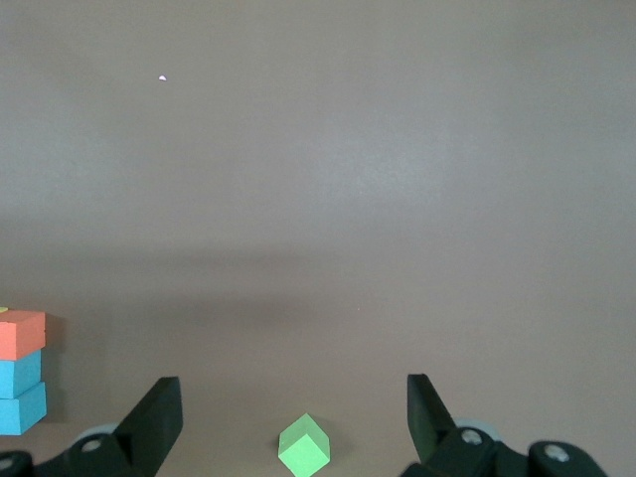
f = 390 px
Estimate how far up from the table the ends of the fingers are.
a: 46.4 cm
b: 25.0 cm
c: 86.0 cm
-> a: 46.4 cm
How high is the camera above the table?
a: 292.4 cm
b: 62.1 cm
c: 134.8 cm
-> b: 62.1 cm
